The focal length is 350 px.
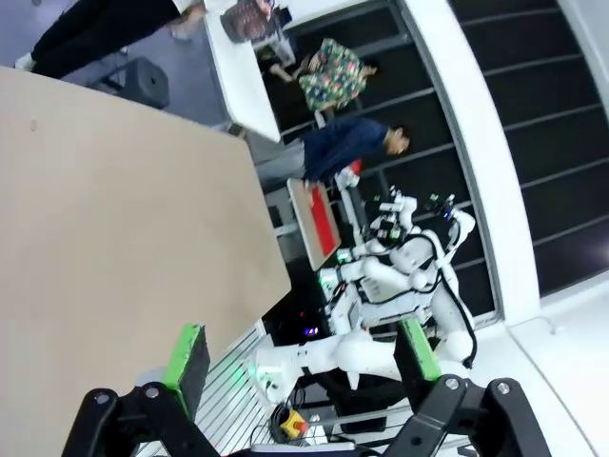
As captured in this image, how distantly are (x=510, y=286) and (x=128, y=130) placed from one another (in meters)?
4.860

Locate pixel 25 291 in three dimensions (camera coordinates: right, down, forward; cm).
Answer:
(-35.7, 7.4, 33.7)

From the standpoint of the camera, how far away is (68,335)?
0.387m

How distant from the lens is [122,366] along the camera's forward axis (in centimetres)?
46.3

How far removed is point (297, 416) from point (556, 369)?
130.21 inches

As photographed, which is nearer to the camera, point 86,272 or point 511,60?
point 86,272

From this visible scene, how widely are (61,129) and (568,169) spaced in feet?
17.136

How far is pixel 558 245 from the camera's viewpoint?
3888 millimetres

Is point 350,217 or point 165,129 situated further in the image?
point 350,217

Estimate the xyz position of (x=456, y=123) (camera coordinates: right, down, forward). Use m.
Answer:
(2.020, -1.462, 4.108)

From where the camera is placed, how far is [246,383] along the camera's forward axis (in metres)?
1.043

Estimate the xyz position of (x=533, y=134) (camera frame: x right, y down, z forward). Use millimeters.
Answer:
(3077, -1328, 3778)

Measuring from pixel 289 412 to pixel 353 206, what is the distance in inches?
147.55

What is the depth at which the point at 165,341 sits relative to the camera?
22.78 inches

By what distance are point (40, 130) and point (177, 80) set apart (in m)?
2.444

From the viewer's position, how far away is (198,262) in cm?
76.3

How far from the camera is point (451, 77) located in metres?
3.966

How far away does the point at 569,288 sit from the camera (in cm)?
389.7

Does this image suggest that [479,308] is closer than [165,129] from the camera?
No

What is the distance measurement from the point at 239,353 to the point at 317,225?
1.476 meters

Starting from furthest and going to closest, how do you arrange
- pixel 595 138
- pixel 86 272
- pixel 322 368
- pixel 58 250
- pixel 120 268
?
1. pixel 595 138
2. pixel 322 368
3. pixel 120 268
4. pixel 86 272
5. pixel 58 250

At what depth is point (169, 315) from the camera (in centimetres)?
61.3

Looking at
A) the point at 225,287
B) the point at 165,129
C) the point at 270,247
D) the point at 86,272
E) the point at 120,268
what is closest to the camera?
the point at 86,272
